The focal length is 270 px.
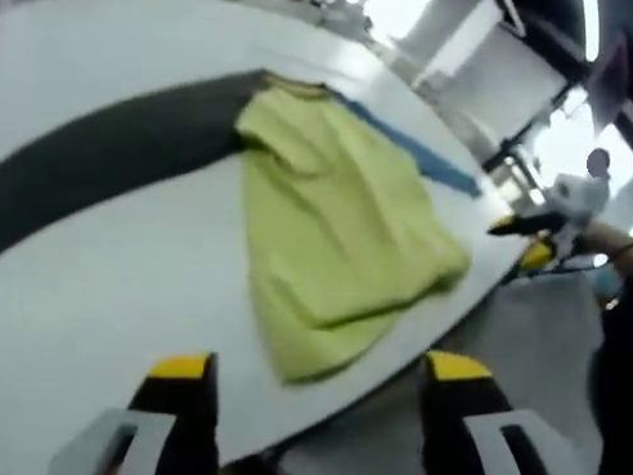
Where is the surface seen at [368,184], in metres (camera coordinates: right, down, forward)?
(0.058, -0.059, 0.300)

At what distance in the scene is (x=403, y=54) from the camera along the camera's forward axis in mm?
2995

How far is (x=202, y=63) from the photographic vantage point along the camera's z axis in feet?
1.05

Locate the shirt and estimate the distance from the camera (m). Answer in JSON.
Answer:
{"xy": [339, 238], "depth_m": 0.240}

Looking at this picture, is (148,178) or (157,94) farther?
(157,94)

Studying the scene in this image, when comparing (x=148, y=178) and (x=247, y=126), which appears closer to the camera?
(x=148, y=178)

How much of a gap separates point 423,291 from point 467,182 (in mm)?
431

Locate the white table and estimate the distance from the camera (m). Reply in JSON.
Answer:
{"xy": [88, 313], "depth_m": 0.113}

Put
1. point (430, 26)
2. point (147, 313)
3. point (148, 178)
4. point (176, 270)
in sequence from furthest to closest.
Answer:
point (430, 26)
point (148, 178)
point (176, 270)
point (147, 313)

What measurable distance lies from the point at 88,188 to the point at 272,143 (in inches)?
7.26

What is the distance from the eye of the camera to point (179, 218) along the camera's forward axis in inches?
7.09

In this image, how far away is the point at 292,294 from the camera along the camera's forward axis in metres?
0.18

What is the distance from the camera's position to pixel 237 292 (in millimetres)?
173

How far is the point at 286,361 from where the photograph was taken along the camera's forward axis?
0.16 meters

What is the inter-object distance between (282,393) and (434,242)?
8.97 inches

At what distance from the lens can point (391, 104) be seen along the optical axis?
627 mm

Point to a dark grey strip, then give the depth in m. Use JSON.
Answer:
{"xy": [88, 171], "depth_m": 0.154}

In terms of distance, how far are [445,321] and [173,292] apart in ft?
0.85

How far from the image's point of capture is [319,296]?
19.4 centimetres

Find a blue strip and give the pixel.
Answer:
(416, 152)

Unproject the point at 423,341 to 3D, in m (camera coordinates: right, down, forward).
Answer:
(0.101, 0.098, 0.230)
